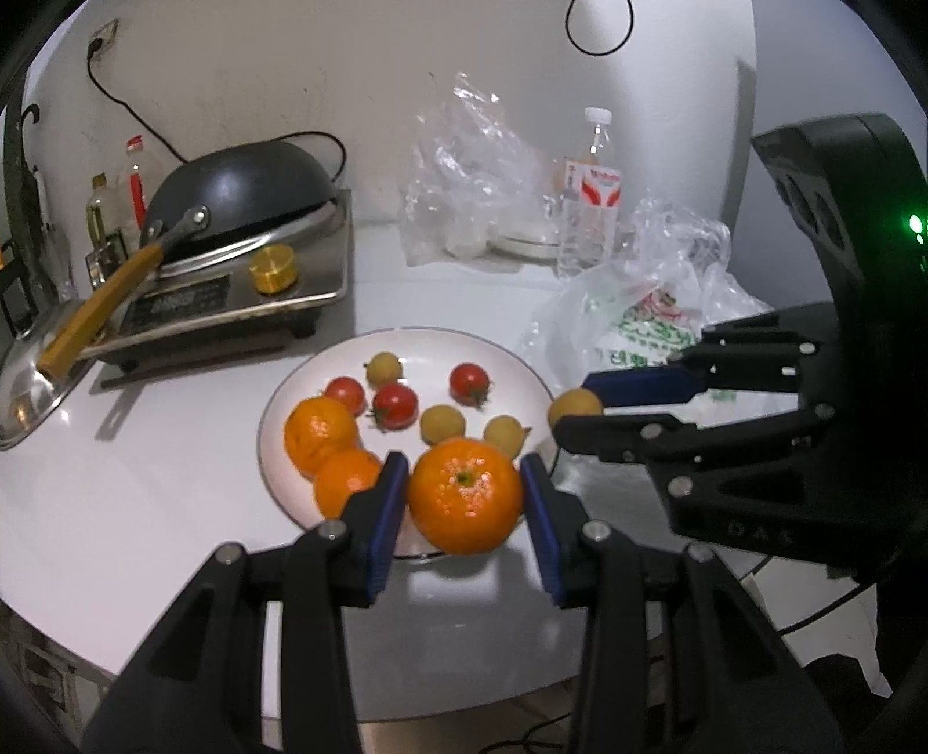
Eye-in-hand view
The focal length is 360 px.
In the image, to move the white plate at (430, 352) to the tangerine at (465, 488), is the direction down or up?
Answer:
down
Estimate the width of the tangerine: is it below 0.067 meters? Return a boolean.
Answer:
true
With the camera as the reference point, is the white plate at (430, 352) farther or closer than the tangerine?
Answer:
farther
